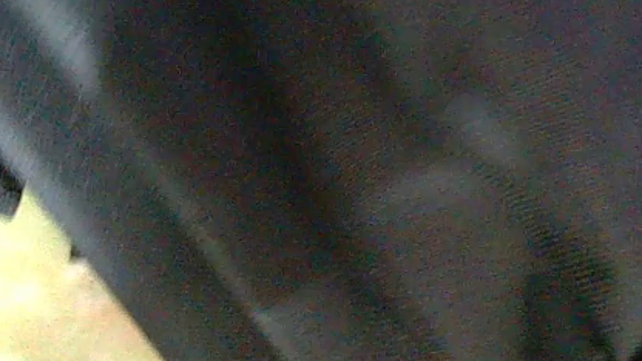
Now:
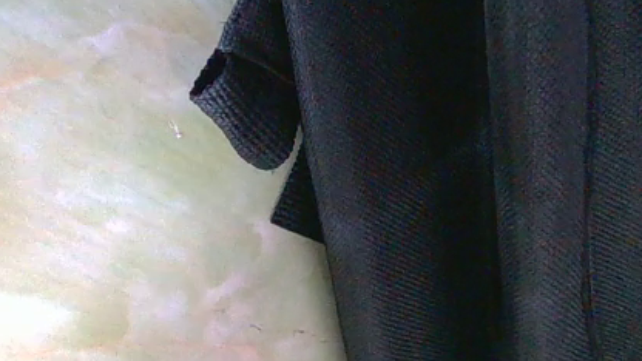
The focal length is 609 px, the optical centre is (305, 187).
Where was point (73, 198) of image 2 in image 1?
out of view
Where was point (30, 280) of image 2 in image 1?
out of view
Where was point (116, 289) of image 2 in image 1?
out of view
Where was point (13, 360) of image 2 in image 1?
out of view
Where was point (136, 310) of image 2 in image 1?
out of view
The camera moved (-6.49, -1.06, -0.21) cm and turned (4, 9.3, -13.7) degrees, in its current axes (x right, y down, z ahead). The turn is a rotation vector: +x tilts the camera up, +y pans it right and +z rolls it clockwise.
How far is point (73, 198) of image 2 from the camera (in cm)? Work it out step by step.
Match in image 1: out of view, so can't triangulate
Estimated depth ≈ 11.3 cm
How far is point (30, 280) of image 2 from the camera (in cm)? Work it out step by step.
Match in image 1: out of view, so can't triangulate
Estimated depth ≈ 10.9 cm
